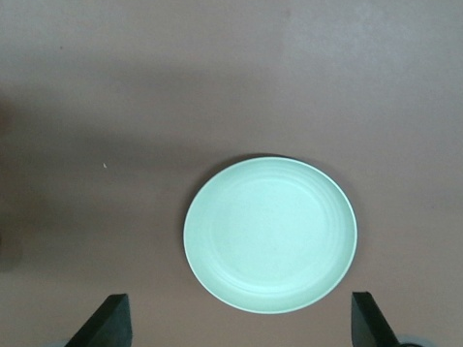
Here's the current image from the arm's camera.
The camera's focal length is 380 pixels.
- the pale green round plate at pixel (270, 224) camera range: 500 mm
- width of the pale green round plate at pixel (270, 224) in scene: 222 mm
